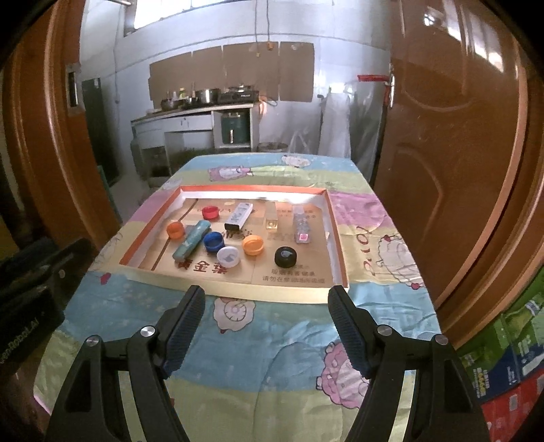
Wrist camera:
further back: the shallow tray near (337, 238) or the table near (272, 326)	the shallow tray
